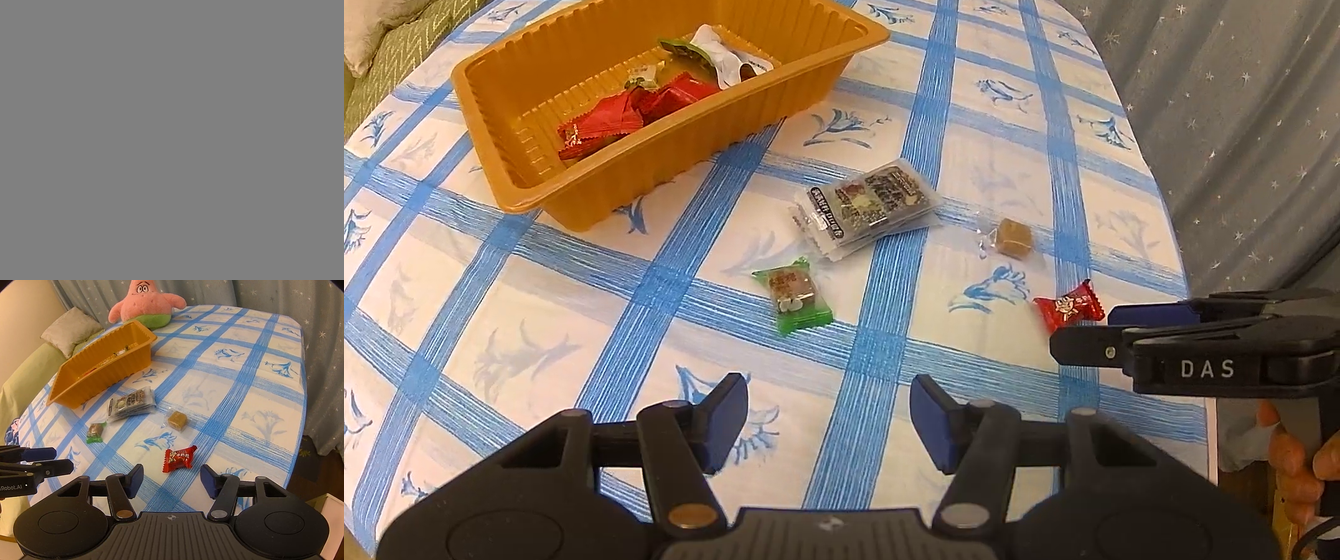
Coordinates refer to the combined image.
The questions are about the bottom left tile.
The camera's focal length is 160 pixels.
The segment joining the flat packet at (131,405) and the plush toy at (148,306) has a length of 341 mm.
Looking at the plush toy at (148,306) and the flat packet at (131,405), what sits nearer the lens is the flat packet.
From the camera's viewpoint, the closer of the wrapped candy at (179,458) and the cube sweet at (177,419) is the wrapped candy.
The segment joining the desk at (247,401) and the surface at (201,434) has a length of 85 mm.
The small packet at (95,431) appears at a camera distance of 243 mm.
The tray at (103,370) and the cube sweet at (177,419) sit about 185 mm from each other.
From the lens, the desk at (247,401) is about 212 mm away.
